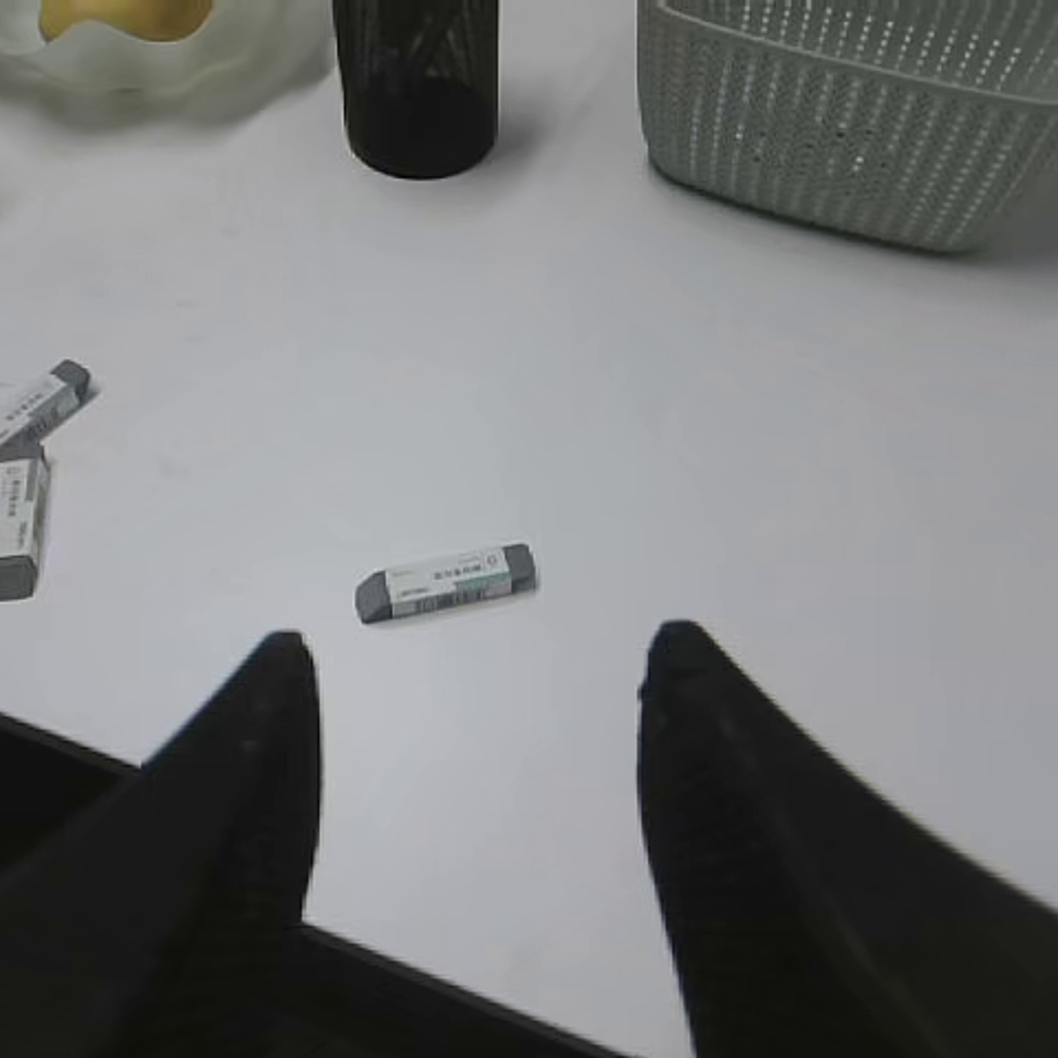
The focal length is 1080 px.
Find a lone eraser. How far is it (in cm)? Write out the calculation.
Position in the image: (446, 583)
Opposite edges: (356, 603), (535, 563)
Span in pixels = √((535 − 356)² + (603 − 563)²) = 183 px
True span ≈ 6.4 cm
Distance from the camera = focal length × true span ÷ span in pixels = 1080 × 6.4 ÷ 183 = 37.8 cm
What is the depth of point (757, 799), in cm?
8.4
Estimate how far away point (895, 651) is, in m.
0.376
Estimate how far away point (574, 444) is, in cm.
42.8
